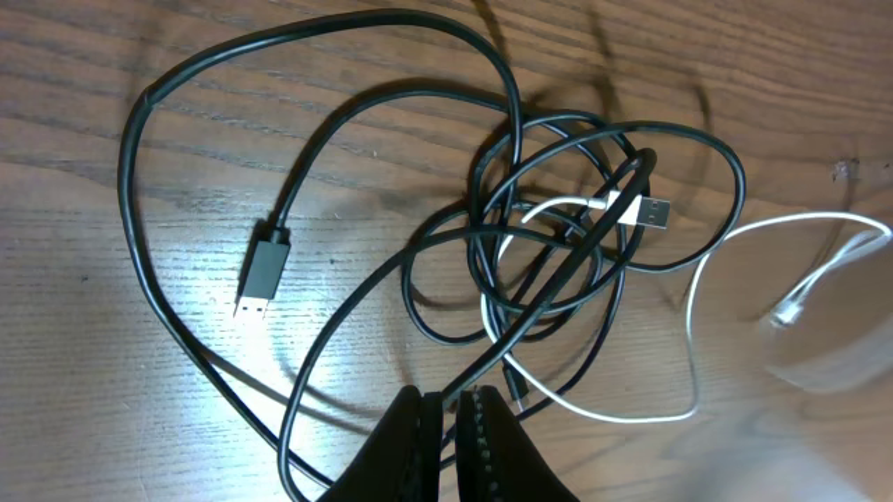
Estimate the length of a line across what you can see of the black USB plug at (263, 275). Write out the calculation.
Physical size ≈ 1.4 cm
Opposite edges: (243, 269), (278, 280)
Apparent size = sqrt((278 - 243)^2 + (280 - 269)^2) = 37 px
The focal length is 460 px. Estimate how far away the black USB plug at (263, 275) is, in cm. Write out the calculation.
Distance = focal length * physical size / apparent size = 460 * 1.4 / 37 = 17.4 cm
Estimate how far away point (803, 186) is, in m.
0.30
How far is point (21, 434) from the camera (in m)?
0.19
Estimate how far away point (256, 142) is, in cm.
17.3
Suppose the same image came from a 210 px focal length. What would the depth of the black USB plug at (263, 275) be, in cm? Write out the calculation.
Distance = focal length * physical size / apparent size = 210 * 1.4 / 37 = 7.9 cm
